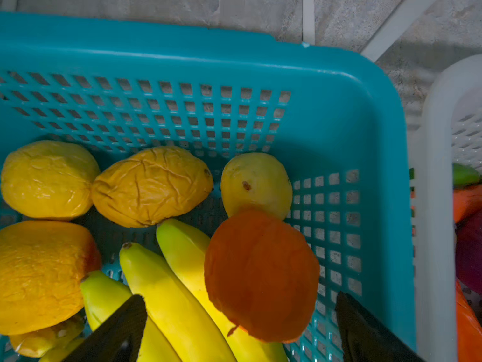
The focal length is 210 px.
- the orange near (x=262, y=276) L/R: right
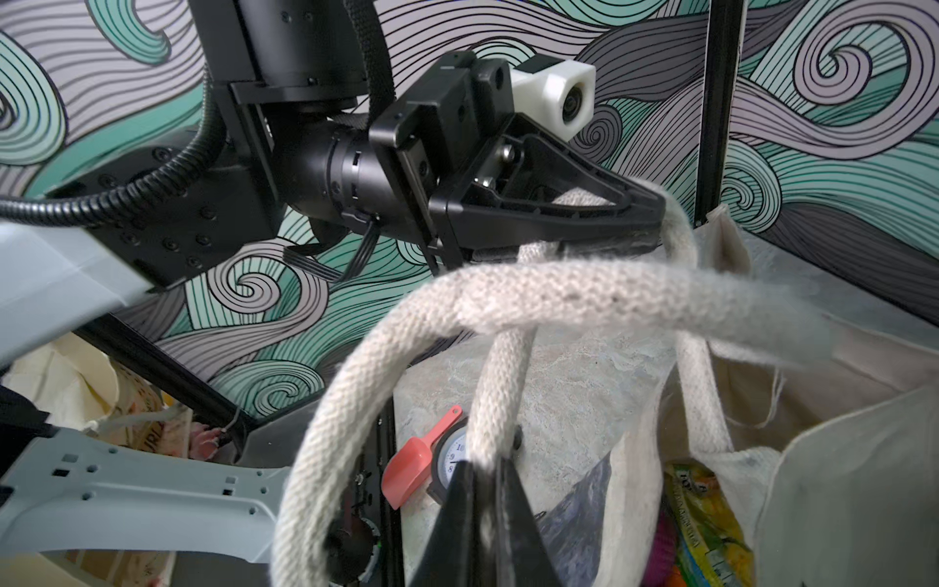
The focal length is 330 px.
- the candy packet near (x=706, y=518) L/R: right
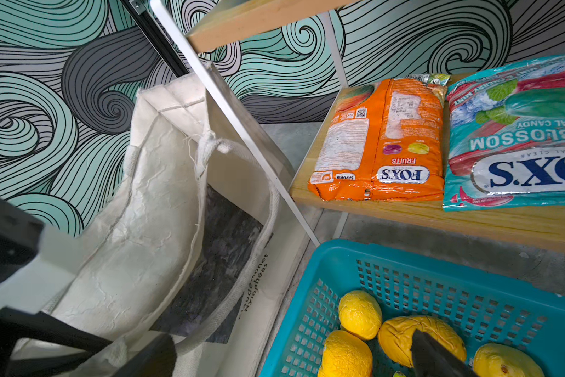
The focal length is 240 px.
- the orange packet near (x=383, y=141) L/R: right
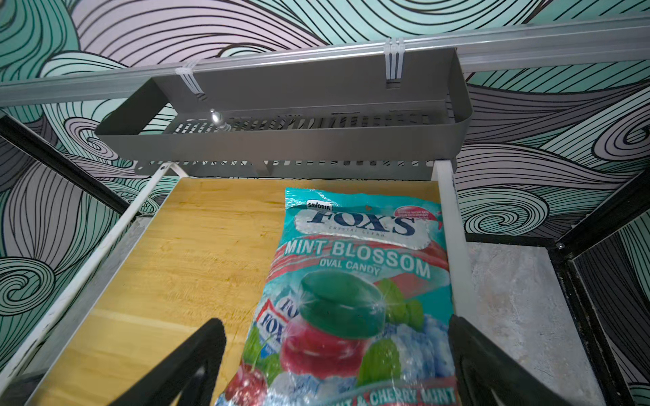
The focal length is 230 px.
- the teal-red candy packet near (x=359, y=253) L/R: right
